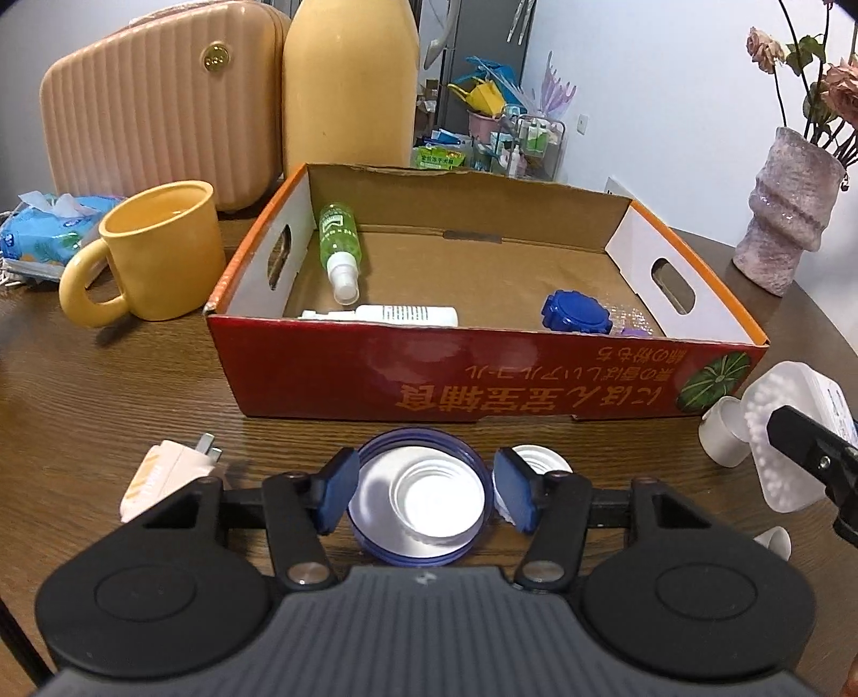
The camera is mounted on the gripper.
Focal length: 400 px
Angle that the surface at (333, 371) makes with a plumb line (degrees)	3°
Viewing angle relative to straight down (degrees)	48°
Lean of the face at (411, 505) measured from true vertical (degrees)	86°
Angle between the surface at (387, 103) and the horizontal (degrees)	89°
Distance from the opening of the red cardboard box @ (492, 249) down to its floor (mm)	69 mm
